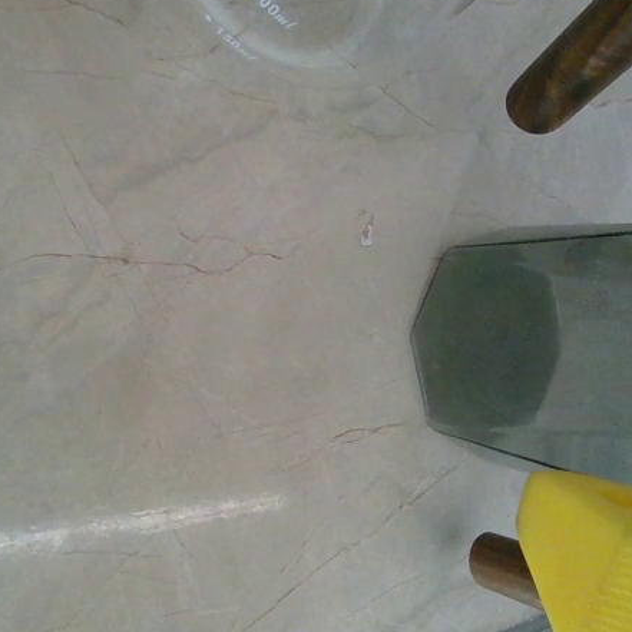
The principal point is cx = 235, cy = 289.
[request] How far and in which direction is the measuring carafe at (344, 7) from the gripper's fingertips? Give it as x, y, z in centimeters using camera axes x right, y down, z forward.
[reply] [3.7, -13.4, 10.2]
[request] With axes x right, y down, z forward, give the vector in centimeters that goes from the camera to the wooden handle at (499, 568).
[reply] [9.2, 9.7, 19.5]
